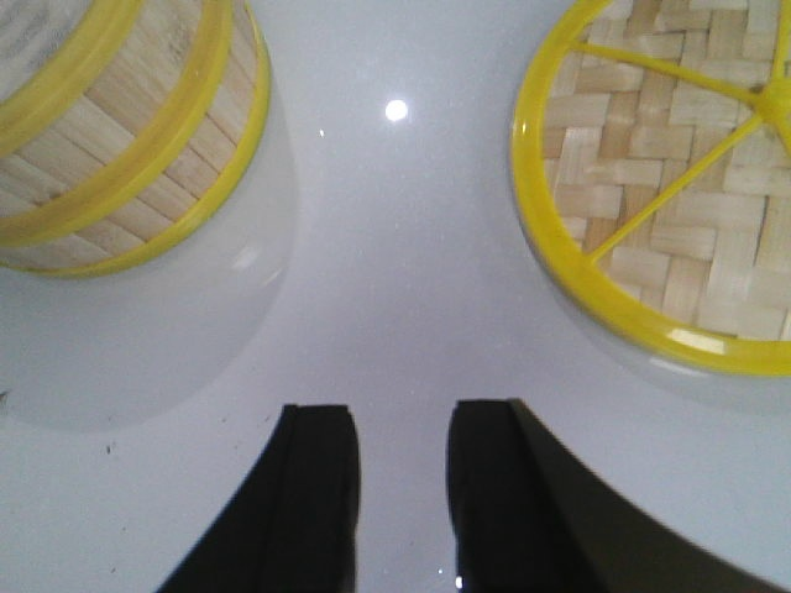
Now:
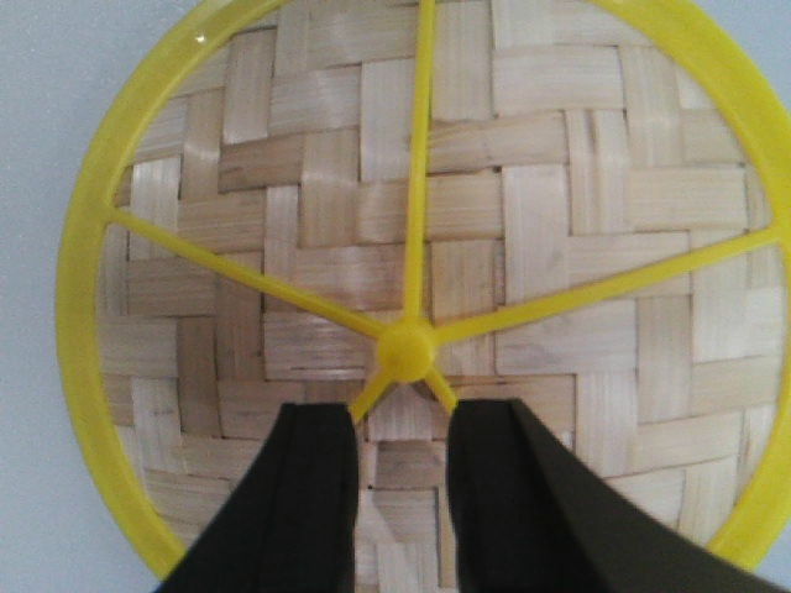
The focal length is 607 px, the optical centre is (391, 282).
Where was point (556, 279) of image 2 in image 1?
out of view
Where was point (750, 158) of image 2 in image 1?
out of view
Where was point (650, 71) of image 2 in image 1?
out of view
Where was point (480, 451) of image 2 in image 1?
on the gripper
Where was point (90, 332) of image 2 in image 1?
[544, 103]
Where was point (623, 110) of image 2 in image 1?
out of view
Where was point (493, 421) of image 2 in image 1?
on the gripper
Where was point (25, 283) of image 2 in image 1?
[481, 93]
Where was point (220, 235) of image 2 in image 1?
[652, 51]
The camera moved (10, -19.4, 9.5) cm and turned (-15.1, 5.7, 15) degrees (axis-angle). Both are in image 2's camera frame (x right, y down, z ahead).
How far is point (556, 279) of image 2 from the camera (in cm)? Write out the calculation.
Same point in image 1: out of view, so can't triangulate
Depth ≈ 15.0 cm
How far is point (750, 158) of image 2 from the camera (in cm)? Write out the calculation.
Same point in image 1: out of view, so can't triangulate
Depth ≈ 15.7 cm
